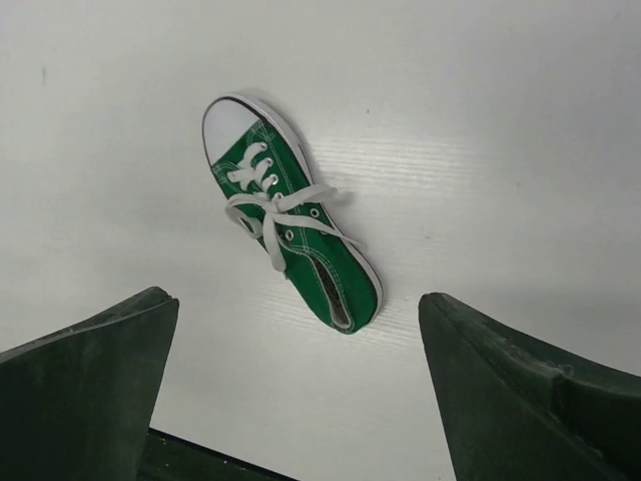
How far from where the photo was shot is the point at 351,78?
1.287 ft

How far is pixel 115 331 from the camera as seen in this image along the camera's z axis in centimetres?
9.9

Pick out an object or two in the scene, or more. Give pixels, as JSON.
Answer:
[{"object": "laces", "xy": [275, 214]}]

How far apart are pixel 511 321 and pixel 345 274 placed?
14.4cm

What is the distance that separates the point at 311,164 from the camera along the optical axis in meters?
0.414

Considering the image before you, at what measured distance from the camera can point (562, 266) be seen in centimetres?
34.8

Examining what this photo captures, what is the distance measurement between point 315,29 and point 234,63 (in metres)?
0.091

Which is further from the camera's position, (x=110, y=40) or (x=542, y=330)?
(x=110, y=40)

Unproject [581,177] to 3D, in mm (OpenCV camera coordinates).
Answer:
(200, -48, 337)

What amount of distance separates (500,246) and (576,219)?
0.191 ft

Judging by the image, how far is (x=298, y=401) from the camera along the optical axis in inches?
17.56

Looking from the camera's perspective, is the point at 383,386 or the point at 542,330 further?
the point at 383,386

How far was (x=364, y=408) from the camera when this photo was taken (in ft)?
1.382

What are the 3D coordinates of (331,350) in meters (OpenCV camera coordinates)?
(0.010, 0.108, 0.427)

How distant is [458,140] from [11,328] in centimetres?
64.6

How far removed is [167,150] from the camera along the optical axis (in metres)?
0.472

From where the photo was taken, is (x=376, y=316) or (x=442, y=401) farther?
(x=376, y=316)

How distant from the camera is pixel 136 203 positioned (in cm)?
49.6
